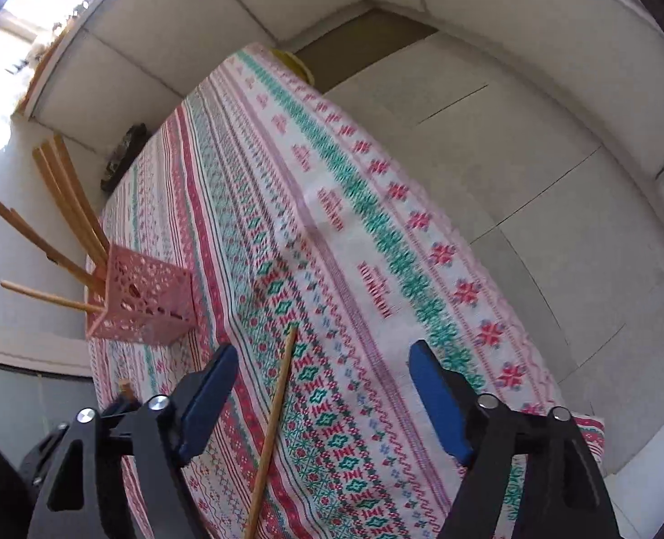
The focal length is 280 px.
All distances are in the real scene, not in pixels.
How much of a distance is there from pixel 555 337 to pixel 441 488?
0.40 meters

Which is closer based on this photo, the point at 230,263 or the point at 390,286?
the point at 390,286

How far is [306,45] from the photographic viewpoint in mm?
846

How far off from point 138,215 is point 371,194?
399 mm

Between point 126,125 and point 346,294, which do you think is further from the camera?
point 126,125

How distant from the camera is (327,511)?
148mm

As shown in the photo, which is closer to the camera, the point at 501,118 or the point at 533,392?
the point at 533,392

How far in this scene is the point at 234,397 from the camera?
21.0 centimetres

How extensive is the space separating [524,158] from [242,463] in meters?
0.67

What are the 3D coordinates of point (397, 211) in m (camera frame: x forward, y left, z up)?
(0.187, -0.045, 0.040)

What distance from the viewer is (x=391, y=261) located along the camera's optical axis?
7.03 inches

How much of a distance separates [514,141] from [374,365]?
0.57m

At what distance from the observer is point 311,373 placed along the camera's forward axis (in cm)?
18.6

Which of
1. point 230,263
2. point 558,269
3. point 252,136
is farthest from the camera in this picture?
point 558,269

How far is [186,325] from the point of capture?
0.24 meters

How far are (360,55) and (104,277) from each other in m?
0.92

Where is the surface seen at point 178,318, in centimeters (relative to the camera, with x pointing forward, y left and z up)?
(23.5, 14.6, -4.6)

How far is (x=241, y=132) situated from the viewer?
0.30 meters

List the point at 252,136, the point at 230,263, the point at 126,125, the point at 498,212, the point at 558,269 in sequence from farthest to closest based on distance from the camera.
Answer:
the point at 126,125, the point at 498,212, the point at 558,269, the point at 252,136, the point at 230,263

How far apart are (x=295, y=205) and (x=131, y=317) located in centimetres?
17.0

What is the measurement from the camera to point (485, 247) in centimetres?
45.5

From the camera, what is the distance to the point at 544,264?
39.7 cm

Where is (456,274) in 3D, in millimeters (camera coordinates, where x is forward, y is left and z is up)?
(159, -76, -3)
